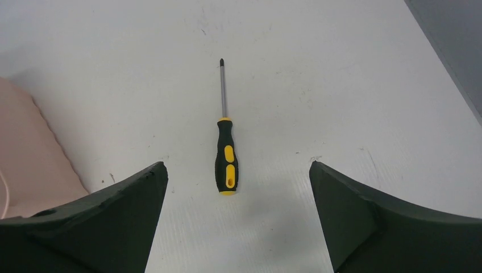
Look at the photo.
Input: Tell me which is closer to the gripper: the thin metal shaft @ x=221, y=62 or the screwdriver @ x=226, y=161.
Output: The screwdriver.
